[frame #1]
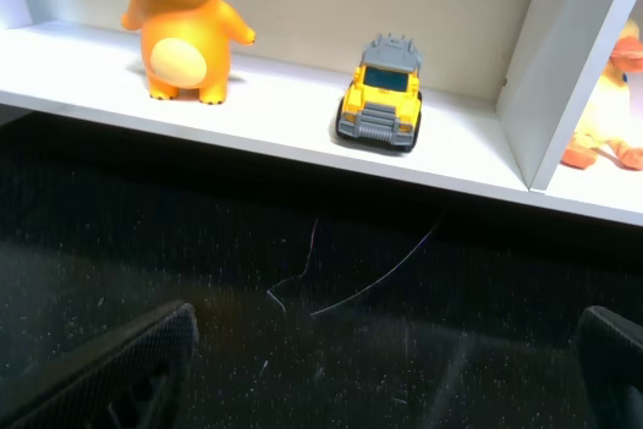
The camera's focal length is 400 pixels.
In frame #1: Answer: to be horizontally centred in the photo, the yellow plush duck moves left.
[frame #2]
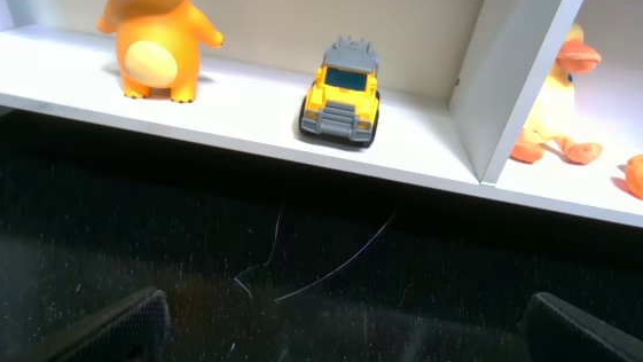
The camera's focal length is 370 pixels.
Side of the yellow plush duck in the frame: right.
